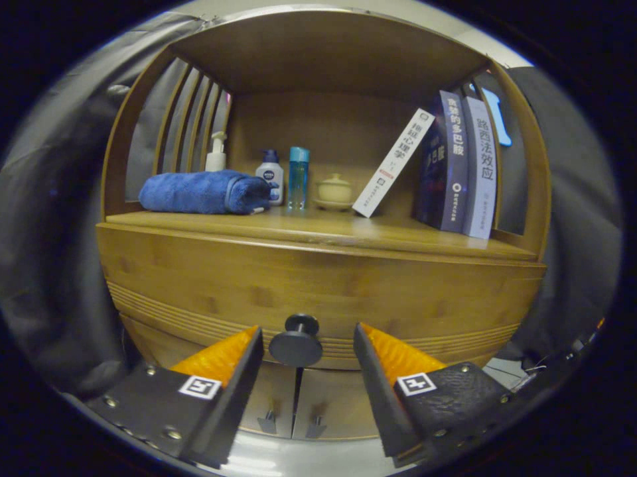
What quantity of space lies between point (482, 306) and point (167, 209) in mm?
389

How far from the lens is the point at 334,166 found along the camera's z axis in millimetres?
480

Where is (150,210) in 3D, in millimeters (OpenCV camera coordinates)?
(-239, -50, 240)

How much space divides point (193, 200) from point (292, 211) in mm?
155

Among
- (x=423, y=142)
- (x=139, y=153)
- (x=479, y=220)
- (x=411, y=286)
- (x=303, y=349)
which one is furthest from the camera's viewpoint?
(x=139, y=153)

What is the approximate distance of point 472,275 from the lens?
0.517ft

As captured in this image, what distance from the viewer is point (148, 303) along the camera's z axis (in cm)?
18.2

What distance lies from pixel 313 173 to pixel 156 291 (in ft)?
1.376

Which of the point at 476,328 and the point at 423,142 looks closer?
the point at 476,328

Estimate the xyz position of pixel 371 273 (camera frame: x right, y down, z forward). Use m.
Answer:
(0.041, 0.030, 0.162)

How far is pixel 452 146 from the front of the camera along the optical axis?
9.46 inches

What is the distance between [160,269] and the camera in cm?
17.4

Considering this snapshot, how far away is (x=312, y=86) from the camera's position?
41.4 centimetres

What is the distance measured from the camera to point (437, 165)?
0.292 m

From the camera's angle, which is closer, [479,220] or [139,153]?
[479,220]

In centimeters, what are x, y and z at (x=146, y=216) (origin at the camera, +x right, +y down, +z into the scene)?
(-21.2, -3.5, 20.7)

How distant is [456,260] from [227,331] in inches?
8.71

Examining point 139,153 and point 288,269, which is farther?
point 139,153

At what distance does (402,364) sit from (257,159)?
20.97 inches

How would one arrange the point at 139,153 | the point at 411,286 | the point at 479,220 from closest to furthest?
the point at 411,286
the point at 479,220
the point at 139,153

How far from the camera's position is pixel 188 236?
16.6cm

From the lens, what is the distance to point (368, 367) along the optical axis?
94mm

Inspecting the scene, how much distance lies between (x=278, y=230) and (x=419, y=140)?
28.9 cm
